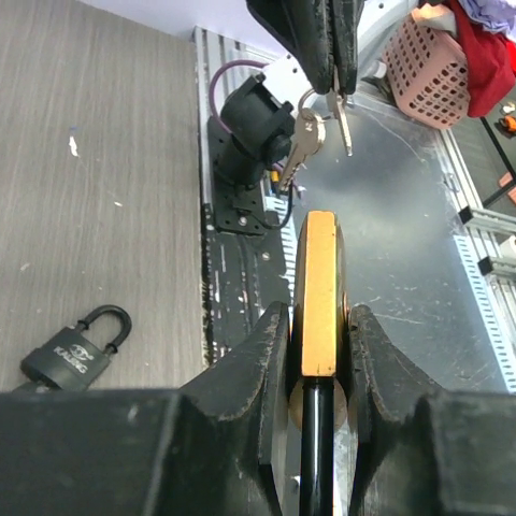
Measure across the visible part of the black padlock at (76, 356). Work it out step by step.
Physical size ≈ 5.2 cm
Edge pixels: (59, 333), (93, 380)
Apparent size = √((93 - 59)² + (380 - 333)²) = 58 px
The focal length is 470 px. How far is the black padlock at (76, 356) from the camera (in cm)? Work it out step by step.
Depth = focal length × physical size / apparent size = 470 × 5.2 / 58 = 42.1 cm
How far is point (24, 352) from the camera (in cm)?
41.3
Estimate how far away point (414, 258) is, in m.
0.758
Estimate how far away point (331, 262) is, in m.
0.127
